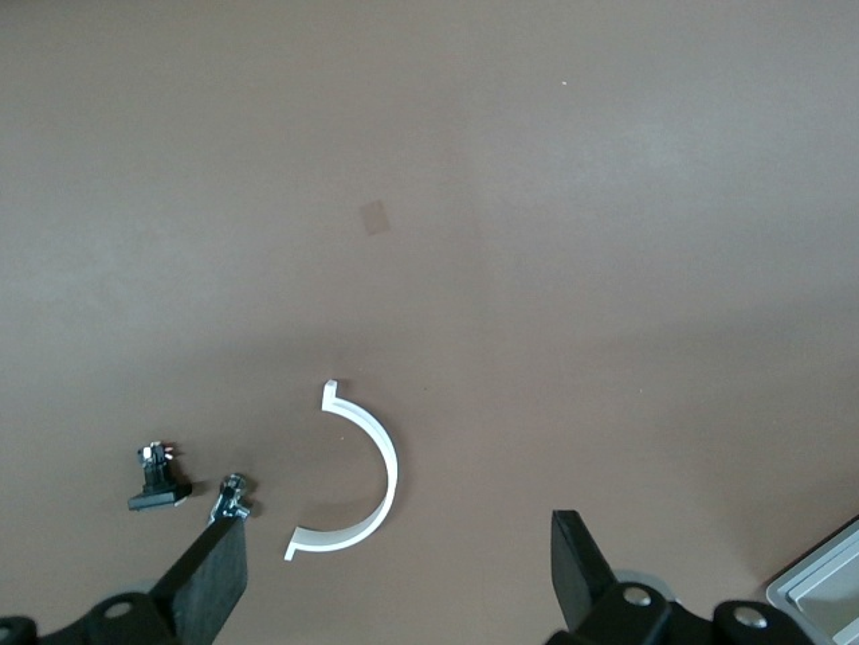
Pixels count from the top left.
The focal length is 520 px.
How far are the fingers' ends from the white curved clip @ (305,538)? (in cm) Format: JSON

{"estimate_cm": 43.3}

